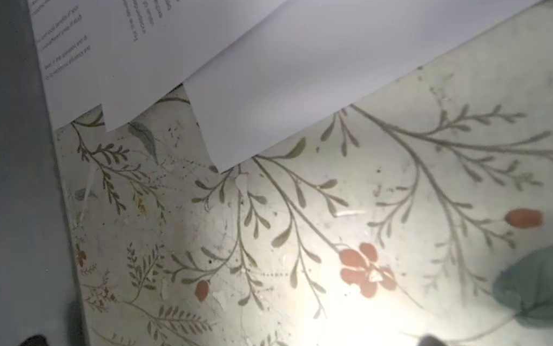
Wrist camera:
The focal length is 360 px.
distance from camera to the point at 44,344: 85 millimetres
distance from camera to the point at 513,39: 108 millimetres
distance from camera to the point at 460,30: 113 millimetres
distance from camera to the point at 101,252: 208 millimetres
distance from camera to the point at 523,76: 108 millimetres
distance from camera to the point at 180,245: 177 millimetres
